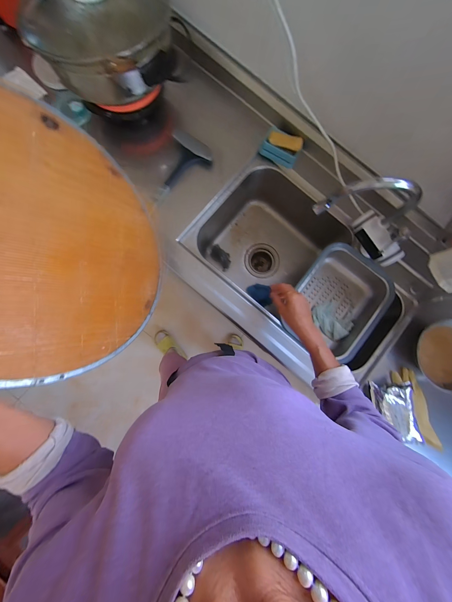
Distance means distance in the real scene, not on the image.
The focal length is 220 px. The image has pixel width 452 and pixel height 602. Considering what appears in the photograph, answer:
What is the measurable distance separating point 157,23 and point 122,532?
2.806 feet

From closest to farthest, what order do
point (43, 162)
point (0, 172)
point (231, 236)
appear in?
1. point (0, 172)
2. point (43, 162)
3. point (231, 236)

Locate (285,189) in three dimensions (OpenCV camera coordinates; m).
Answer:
(0.227, -0.430, 0.850)

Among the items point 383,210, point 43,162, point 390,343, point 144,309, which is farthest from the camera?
point 390,343

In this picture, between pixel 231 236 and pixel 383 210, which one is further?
pixel 231 236

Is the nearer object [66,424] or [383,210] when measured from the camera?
[66,424]

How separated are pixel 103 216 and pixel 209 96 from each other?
0.579 m

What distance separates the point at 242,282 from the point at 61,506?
29.11 inches

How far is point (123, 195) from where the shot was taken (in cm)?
47.5

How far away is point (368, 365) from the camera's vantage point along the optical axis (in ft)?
2.259

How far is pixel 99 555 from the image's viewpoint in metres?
0.175

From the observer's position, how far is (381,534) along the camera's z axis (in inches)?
6.10

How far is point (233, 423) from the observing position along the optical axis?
0.793 feet

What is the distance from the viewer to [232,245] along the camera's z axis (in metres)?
0.877

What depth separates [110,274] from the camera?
436 millimetres

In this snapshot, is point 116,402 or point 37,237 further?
point 116,402

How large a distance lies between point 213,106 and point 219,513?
94.8cm

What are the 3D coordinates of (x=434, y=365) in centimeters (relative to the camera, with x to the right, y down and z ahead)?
(66.2, 20.5, 70.3)

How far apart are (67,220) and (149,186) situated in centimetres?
52.8

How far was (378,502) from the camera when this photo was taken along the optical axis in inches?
6.70

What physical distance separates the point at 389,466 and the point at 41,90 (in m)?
1.154

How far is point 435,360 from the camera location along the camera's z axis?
2.294 feet

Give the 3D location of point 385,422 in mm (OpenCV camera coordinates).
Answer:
(266, 203, 371)
